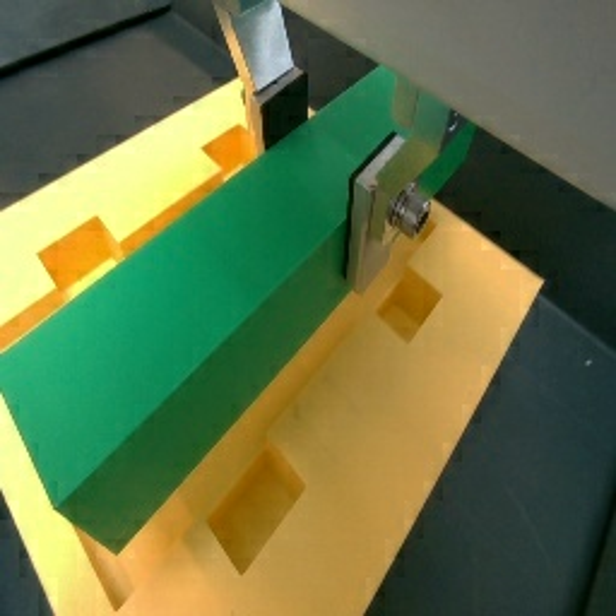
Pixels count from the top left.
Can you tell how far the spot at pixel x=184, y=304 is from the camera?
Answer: roughly 4.0 in
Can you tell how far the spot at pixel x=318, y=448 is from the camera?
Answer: roughly 5.9 in
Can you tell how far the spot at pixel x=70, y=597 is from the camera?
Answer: roughly 4.8 in
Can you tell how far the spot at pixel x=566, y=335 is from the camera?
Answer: roughly 10.0 in
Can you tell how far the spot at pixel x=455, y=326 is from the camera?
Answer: roughly 7.2 in
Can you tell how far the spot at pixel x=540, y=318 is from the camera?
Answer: roughly 10.2 in
